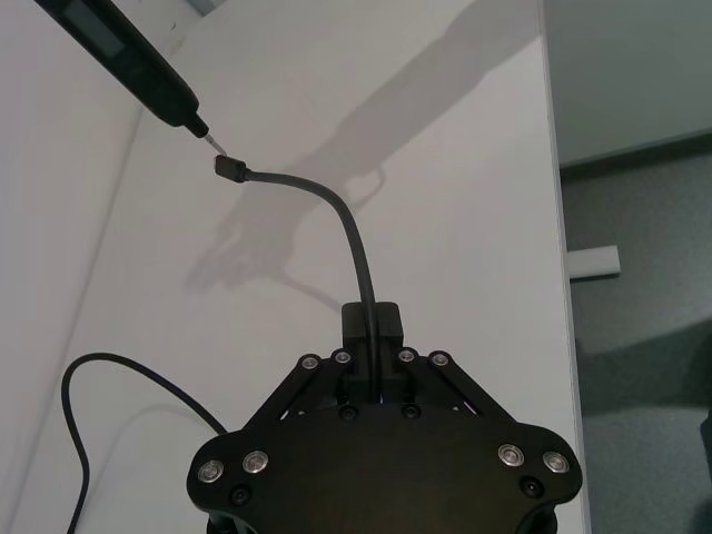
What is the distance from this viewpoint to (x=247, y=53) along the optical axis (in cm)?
58.4

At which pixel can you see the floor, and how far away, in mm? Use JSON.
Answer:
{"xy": [634, 167], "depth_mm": 988}

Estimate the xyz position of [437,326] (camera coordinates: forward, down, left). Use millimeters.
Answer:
(267, 35, -50)

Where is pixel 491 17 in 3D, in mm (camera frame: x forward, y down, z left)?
(360, -209, -113)

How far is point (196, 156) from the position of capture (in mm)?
531

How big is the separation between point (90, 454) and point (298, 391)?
14.03 inches

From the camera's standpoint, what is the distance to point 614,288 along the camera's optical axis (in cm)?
89.9

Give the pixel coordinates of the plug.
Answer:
(229, 167)

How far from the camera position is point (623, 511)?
0.732 metres

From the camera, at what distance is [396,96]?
0.379 metres

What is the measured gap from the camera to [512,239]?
267 mm

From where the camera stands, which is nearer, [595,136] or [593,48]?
[593,48]

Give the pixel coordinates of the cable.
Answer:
[349,228]

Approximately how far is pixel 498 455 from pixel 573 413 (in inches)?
5.16

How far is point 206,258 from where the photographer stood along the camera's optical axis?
425 mm

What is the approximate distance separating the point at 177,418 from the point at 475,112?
33.1cm

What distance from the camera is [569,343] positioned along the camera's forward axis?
0.226 m

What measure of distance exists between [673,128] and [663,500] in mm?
694

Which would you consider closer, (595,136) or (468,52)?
(468,52)

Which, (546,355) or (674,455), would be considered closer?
(546,355)
